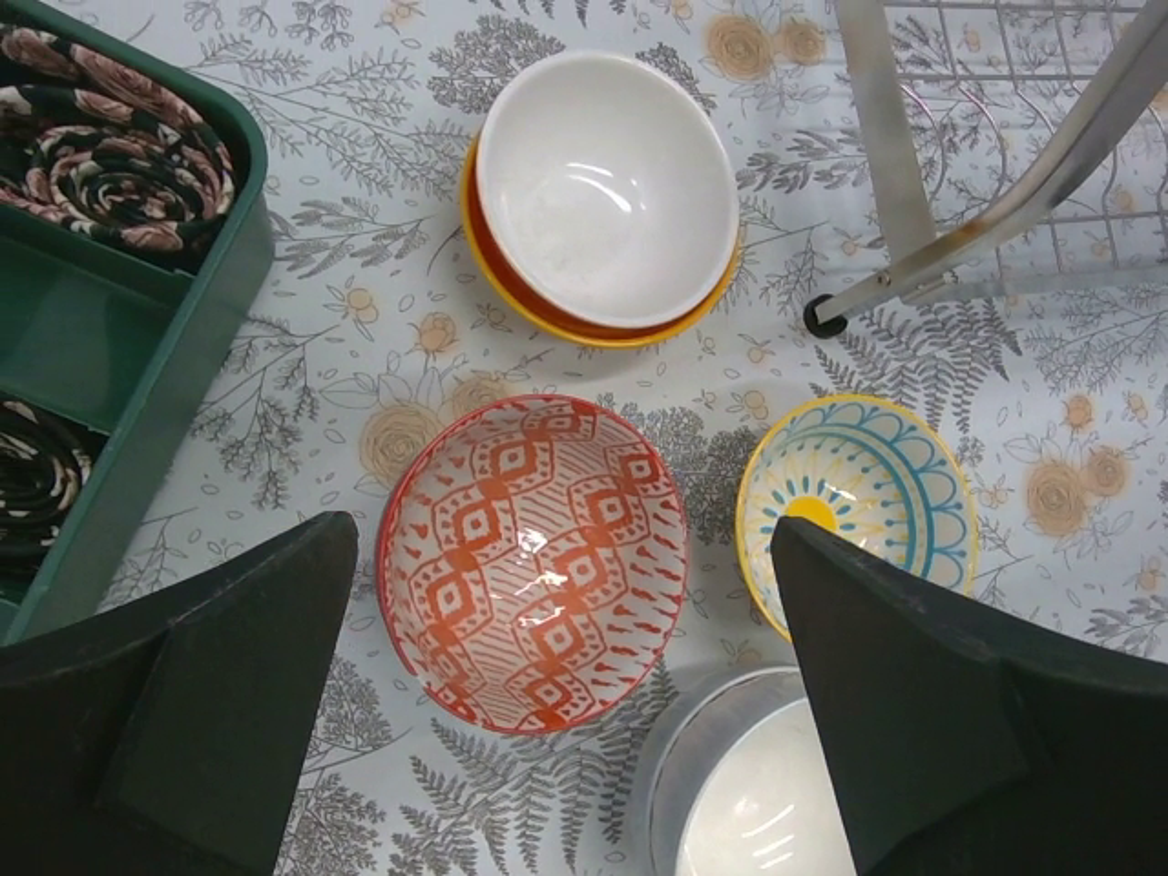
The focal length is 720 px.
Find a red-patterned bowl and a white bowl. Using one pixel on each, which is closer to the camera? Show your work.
Red-patterned bowl: pixel (533, 533), depth: about 29.6 cm
White bowl: pixel (603, 172), depth: about 33.8 cm
Depths: 29.6 < 33.8
Closer to the camera: red-patterned bowl
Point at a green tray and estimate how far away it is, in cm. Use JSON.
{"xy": [115, 342], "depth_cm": 30.3}
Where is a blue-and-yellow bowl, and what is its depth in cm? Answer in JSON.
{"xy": [853, 464], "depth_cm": 35.9}
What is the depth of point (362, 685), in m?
0.312
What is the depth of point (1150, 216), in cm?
45.1
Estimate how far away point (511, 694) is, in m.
0.259
